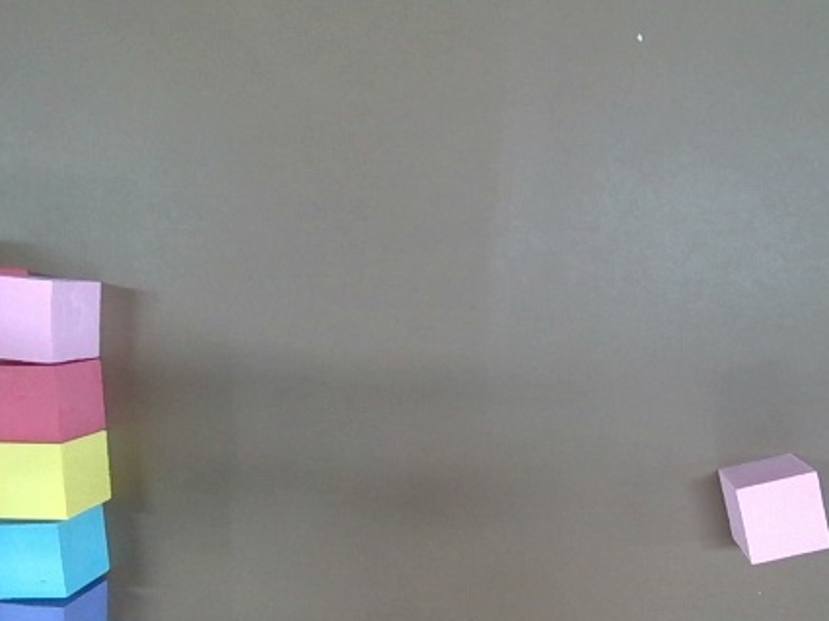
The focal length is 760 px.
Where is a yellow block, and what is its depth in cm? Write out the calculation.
Location: (37, 479)
Edges: (44, 444), (52, 518)
Size in the image = √((52 - 44)² + (518 - 444)²) = 74 px
Actual size ≈ 5.7 cm
Depth = focal length × actual size / size in the image = 760 × 5.7 / 74 = 58.5 cm
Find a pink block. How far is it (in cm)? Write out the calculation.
Location: (777, 512)
Edges: (765, 461), (785, 556)
Size in the image = √((785 - 765)² + (556 - 461)²) = 97 px
Actual size ≈ 7.4 cm
Depth = focal length × actual size / size in the image = 760 × 7.4 / 97 = 58.0 cm
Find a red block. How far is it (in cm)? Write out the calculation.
Location: (32, 401)
Edges: (41, 364), (44, 442)
Size in the image = √((44 - 41)² + (442 - 364)²) = 78 px
Actual size ≈ 5.9 cm
Depth = focal length × actual size / size in the image = 760 × 5.9 / 78 = 57.5 cm
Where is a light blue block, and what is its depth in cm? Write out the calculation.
Location: (41, 561)
Edges: (43, 523), (55, 598)
Size in the image = √((55 - 43)² + (598 - 523)²) = 76 px
Actual size ≈ 6.1 cm
Depth = focal length × actual size / size in the image = 760 × 6.1 / 76 = 61.0 cm
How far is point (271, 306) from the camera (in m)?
0.608
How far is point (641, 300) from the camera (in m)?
0.595
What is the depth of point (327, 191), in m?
0.592
